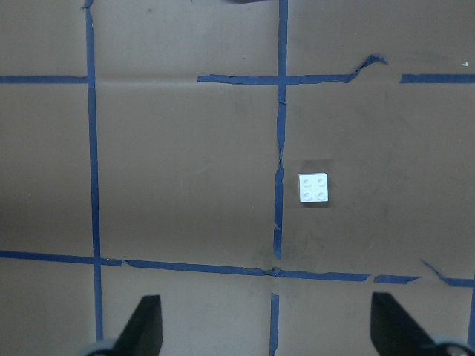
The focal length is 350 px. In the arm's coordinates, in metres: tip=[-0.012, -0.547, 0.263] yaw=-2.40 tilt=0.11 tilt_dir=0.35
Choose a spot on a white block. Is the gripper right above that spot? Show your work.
White block: pixel (312, 183)
Spot straight below the gripper: (271, 209)
Gap right in the picture ≈ 0.048 m
Gap up in the picture ≈ 0.033 m
Picture right, in the arm's axes = (cos(yaw), sin(yaw)) = (cos(-2.40), sin(-2.40)) = (-0.737, -0.675)
Picture up, in the arm's axes = (-sin(yaw), cos(yaw)) = (0.675, -0.737)
Move = gap right × picture right + gap up × picture up = 0.048 × (-0.737, -0.675) + 0.033 × (0.675, -0.737) = (-0.013, -0.057) m
Target = tip + move = (-0.012, -0.547) + (-0.013, -0.057) = (-0.025, -0.604) m
Distance to move = √((-0.013)² + (-0.057)²) = 0.058 m
Lined up (within 0.02 m)? 0.058 ≥ 0.02, so no
